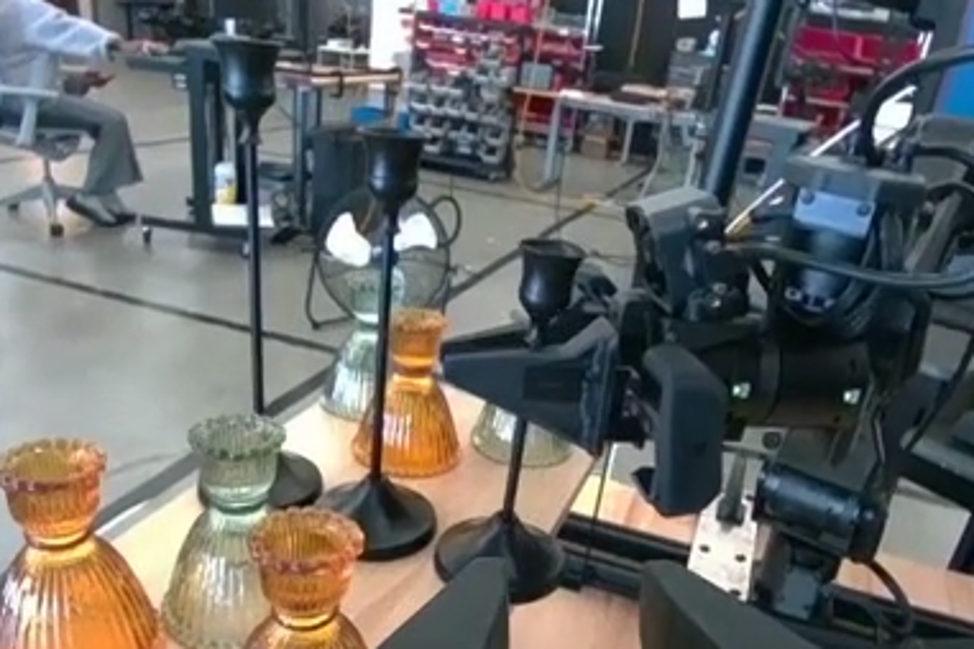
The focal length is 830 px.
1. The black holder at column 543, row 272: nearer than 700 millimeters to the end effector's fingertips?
Yes.
